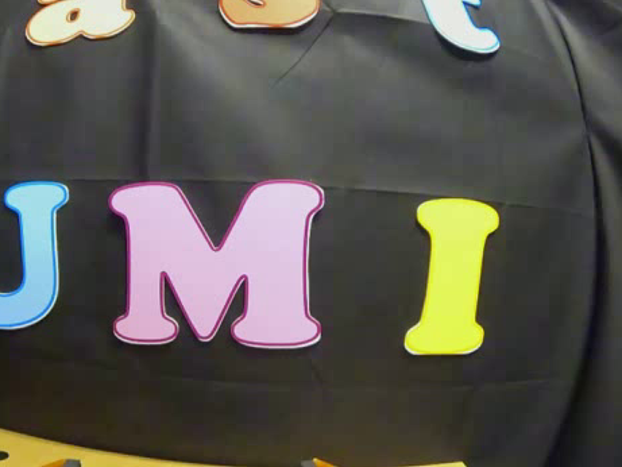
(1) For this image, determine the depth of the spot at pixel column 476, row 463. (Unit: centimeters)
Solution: roughly 75.8 cm
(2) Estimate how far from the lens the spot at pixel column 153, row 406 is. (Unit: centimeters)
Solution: roughly 69.1 cm
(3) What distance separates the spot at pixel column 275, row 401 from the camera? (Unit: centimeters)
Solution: roughly 71.0 cm
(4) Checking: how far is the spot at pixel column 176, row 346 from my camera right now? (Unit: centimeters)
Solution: roughly 68.3 cm
